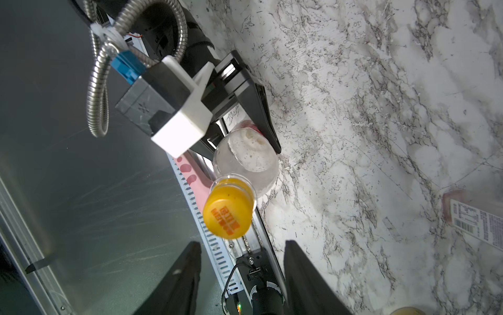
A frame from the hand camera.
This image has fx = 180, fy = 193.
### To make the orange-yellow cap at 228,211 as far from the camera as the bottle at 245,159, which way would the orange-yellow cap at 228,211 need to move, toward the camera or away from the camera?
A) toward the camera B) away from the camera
B

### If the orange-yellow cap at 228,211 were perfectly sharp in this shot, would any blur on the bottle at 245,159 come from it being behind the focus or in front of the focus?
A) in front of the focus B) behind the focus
B

